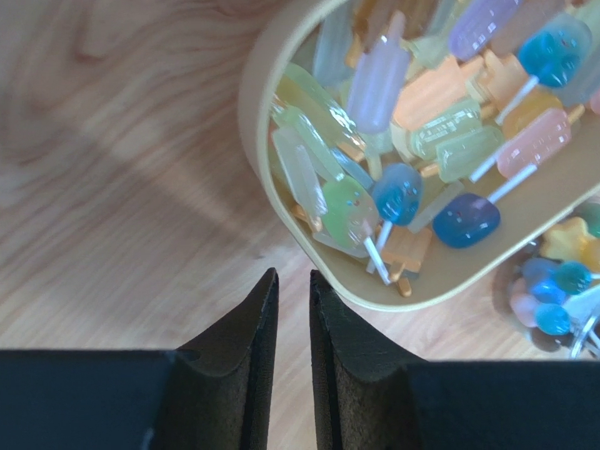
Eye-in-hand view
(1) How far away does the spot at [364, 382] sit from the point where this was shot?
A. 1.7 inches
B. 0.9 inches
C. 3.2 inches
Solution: A
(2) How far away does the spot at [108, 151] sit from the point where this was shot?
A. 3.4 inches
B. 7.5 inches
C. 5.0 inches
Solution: C
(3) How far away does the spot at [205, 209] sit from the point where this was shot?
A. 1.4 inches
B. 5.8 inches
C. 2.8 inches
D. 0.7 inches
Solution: B
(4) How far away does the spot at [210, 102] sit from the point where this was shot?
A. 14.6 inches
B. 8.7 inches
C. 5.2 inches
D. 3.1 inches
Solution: C
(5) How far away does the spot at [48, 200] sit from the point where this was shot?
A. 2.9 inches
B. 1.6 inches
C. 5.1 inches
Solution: C
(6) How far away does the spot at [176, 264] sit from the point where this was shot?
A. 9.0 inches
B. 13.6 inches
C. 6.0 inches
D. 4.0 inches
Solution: C
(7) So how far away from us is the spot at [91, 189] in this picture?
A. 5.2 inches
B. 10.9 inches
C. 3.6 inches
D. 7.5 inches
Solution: A
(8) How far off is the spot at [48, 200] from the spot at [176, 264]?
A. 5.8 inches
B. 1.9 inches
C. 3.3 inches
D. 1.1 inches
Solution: B
